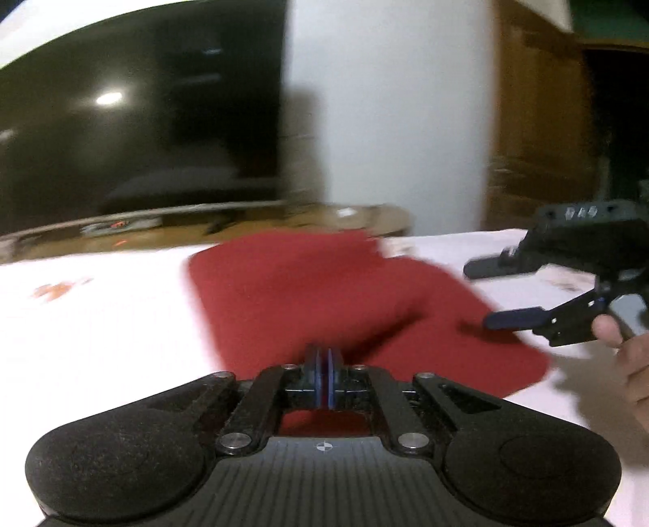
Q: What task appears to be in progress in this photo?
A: Handling or folding a cloth
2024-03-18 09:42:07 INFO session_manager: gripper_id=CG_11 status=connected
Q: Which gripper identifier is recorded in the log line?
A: The gripper identifier recorded in the log line is CG_11.
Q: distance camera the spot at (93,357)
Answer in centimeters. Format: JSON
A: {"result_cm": 19}
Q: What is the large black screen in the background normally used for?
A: It is normally used for watching television programmes and other video content.
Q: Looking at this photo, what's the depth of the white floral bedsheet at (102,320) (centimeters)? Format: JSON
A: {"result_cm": 24}
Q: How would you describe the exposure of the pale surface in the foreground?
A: The pale surface is very bright and appears overexposed in places.
